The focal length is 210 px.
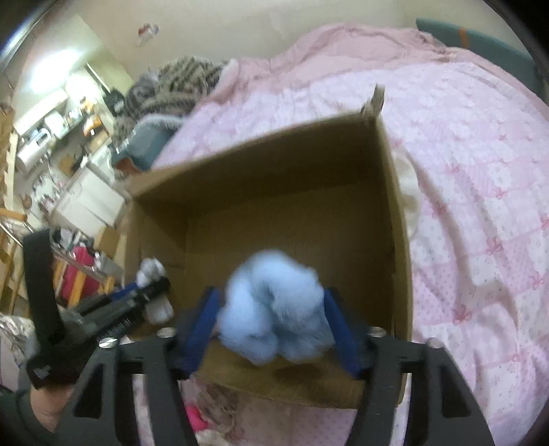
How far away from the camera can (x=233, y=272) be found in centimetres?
25.7

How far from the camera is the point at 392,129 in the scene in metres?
0.295

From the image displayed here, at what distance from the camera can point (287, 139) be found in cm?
14.0

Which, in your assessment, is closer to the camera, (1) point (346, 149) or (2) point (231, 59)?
(1) point (346, 149)

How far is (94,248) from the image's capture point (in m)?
1.554

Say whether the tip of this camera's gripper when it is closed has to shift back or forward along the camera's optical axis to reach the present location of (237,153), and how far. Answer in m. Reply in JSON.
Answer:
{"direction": "forward", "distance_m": 0.028}

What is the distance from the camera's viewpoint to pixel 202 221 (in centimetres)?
29.7

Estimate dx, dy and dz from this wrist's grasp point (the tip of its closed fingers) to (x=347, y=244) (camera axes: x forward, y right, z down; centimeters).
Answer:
(7.2, 7.3, -3.0)

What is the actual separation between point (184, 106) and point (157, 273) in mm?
680

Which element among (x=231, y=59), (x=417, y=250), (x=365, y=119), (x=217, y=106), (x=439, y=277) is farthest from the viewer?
(x=231, y=59)

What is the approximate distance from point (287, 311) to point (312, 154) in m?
0.120

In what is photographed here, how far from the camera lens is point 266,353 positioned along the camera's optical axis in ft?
0.446

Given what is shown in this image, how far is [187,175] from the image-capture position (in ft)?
0.615

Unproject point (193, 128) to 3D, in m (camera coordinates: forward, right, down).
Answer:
(0.569, -0.251, -0.344)

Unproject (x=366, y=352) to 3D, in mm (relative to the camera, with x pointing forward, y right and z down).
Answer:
(67, 36, 44)

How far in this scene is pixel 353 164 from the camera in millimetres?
168

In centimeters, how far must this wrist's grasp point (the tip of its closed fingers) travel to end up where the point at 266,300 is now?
0.7

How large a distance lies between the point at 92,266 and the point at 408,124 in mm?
1974

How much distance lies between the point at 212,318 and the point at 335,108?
496 millimetres

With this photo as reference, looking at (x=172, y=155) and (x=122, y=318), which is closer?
(x=122, y=318)

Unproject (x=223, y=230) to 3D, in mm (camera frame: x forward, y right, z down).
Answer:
(276, -65, -11)

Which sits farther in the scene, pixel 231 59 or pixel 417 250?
pixel 231 59

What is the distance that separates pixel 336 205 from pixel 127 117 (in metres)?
1.031

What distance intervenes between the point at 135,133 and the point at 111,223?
2.251m

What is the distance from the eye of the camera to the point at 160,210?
0.266 m

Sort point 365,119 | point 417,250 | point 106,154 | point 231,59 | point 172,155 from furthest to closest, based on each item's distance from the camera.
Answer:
point 106,154 → point 231,59 → point 172,155 → point 417,250 → point 365,119

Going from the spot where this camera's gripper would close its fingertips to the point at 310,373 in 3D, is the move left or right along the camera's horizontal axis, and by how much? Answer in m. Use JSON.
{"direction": "right", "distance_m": 0.029}
